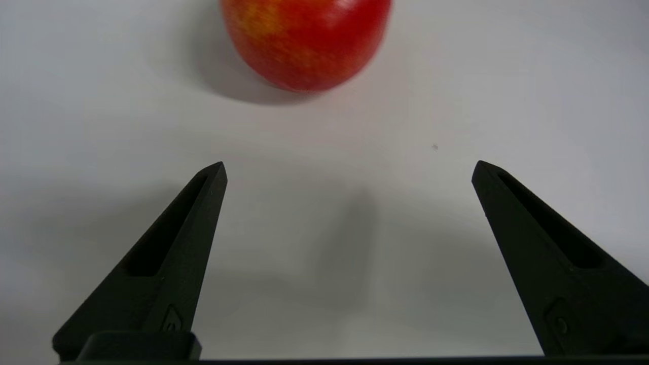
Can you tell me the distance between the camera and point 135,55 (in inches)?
7.76

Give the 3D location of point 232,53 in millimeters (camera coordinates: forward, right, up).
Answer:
(200, -59, 82)

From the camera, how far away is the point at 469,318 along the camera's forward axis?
17.2 cm

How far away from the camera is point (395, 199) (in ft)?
0.604

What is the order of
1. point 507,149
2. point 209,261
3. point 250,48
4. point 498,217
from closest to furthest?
point 498,217 → point 250,48 → point 209,261 → point 507,149

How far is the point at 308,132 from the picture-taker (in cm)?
19.1

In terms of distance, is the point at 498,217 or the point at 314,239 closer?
the point at 498,217

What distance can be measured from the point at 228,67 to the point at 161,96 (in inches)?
1.68

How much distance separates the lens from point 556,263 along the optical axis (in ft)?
0.254

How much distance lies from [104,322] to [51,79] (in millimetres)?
196

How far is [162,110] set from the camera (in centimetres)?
18.9

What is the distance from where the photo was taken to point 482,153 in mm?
193

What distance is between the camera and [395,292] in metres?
0.173

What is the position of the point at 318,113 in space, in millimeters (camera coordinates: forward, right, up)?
(194, -6, 43)

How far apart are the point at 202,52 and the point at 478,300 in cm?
21.4

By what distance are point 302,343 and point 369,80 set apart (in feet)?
0.504

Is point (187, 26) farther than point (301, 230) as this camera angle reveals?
Yes

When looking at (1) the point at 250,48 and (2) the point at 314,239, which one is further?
(2) the point at 314,239

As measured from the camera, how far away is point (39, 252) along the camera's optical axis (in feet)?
0.551

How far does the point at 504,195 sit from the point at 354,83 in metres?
0.124

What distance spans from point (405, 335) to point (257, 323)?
0.076 metres

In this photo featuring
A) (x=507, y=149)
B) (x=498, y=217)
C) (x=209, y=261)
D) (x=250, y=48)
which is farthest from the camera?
(x=507, y=149)

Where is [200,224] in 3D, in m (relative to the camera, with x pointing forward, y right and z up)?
(0.094, -0.037, -0.011)
